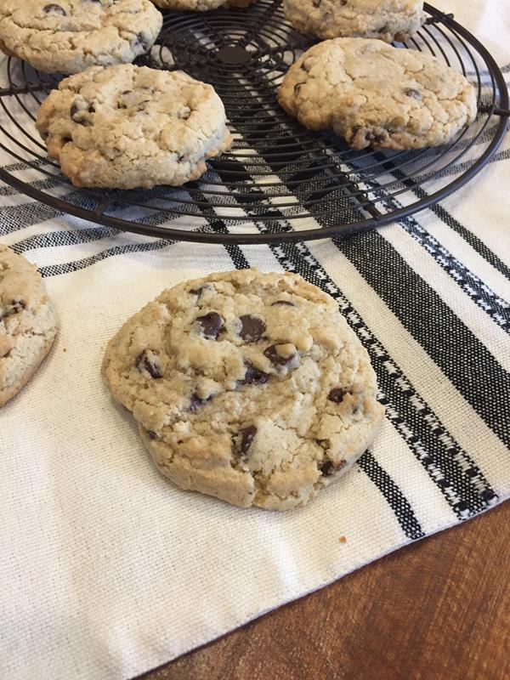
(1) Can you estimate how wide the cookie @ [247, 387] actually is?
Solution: 8.7 cm
